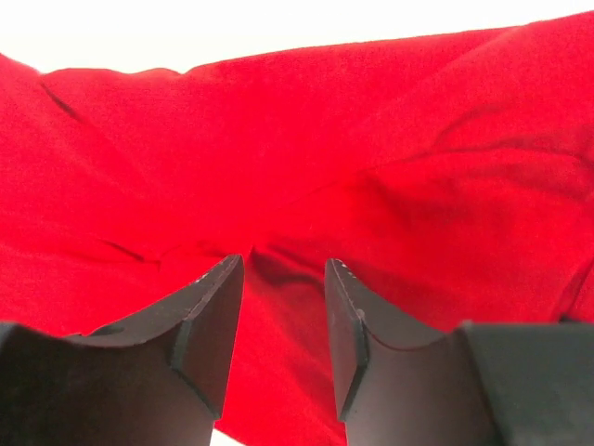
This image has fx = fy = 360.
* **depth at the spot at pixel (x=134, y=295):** 22 centimeters
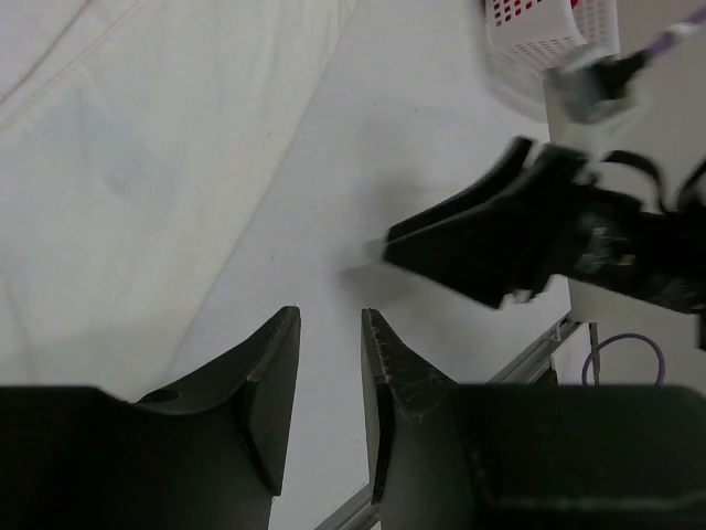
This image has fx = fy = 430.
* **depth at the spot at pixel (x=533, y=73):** 63 centimeters
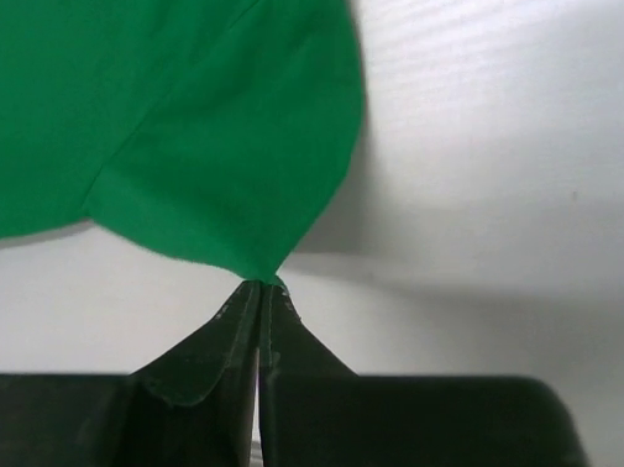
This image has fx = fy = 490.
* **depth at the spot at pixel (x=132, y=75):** 25 centimeters
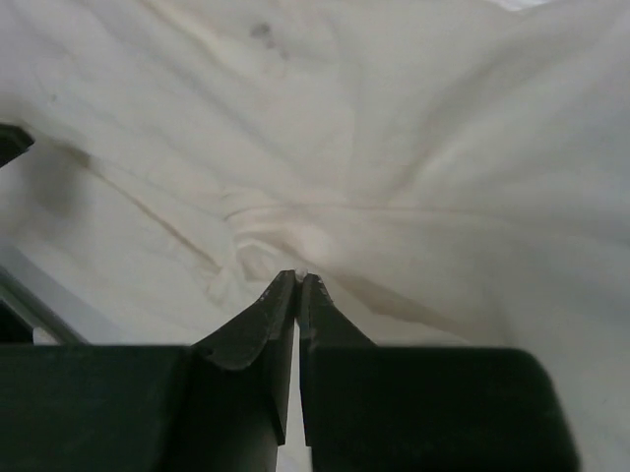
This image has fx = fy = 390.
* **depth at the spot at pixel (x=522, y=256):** 15 centimeters
